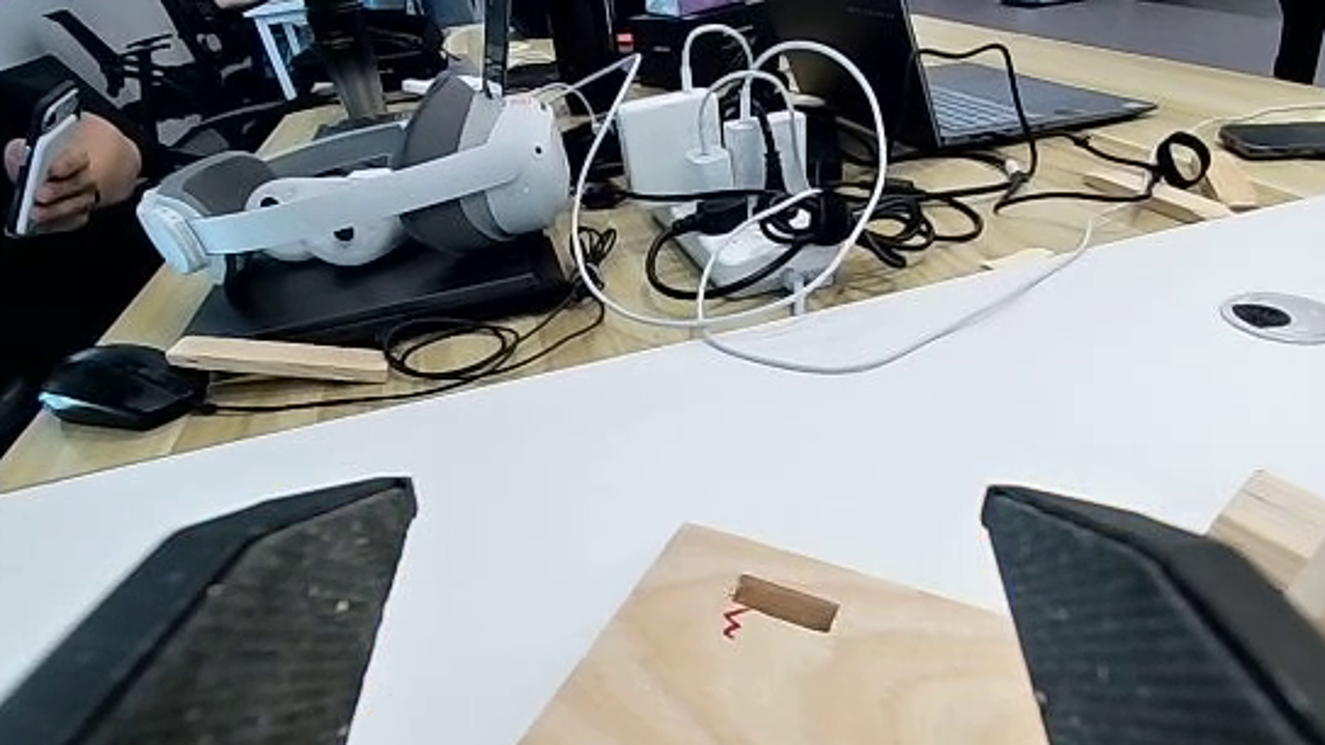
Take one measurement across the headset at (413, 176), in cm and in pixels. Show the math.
True size ≈ 27.9 cm
Endpoints: (160, 255), (558, 132)
Size in the image = √((558 - 160)² + (255 - 132)²) = 417 px
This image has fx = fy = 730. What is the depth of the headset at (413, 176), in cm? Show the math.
Depth = focal length · true size / size in the image = 730 · 27.9 / 417 = 48.8 cm
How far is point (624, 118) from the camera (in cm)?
55.6
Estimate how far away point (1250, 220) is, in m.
0.526
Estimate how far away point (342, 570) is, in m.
0.079
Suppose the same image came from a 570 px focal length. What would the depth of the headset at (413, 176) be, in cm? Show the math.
Depth = focal length · true size / size in the image = 570 · 27.9 / 417 = 38.1 cm
